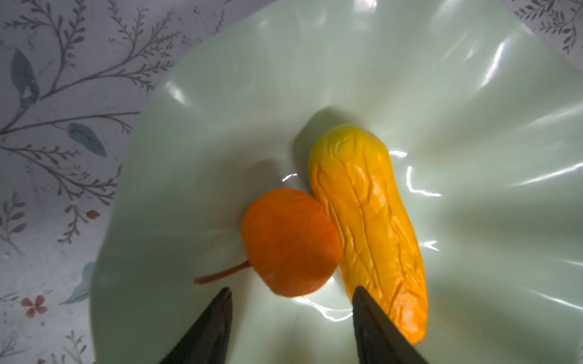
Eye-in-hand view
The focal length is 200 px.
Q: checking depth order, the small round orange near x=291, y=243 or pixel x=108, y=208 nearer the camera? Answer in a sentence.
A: Of pixel x=108, y=208 and the small round orange near x=291, y=243, the one nearer the lens is the small round orange near x=291, y=243.
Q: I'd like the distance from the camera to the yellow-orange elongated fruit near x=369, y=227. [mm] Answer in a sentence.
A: The camera sees the yellow-orange elongated fruit near x=369, y=227 at a depth of 100 mm.
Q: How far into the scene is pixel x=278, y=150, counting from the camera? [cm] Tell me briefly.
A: The range from the camera to pixel x=278, y=150 is 10.4 cm.
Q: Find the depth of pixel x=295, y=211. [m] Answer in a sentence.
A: The estimated depth of pixel x=295, y=211 from the camera is 0.094 m.
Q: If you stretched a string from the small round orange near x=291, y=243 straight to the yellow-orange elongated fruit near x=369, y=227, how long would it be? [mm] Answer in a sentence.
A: The straight-line distance between the small round orange near x=291, y=243 and the yellow-orange elongated fruit near x=369, y=227 is 40 mm.
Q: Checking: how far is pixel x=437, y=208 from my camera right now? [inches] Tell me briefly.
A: The camera is separated from pixel x=437, y=208 by 5.6 in.
